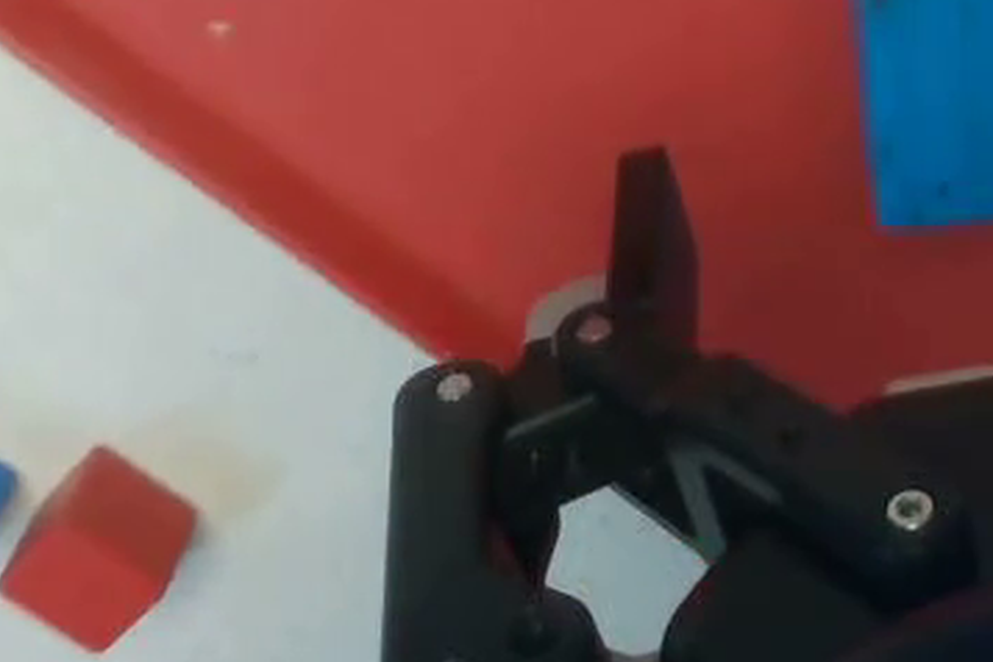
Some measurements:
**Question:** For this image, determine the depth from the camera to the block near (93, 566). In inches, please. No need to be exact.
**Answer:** 15 in or so.

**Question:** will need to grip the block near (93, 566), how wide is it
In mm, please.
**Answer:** About 33 mm.

